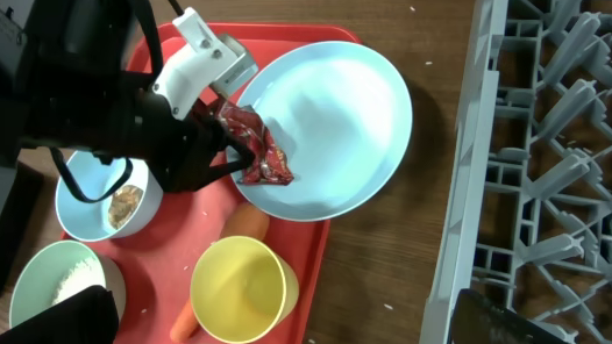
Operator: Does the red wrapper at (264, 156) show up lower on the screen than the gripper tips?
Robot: No
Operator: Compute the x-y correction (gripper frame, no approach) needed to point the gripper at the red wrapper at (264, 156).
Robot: Left by 1.7 cm, then down by 7.0 cm
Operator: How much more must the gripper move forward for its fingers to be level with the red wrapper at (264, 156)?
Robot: 26.4 cm
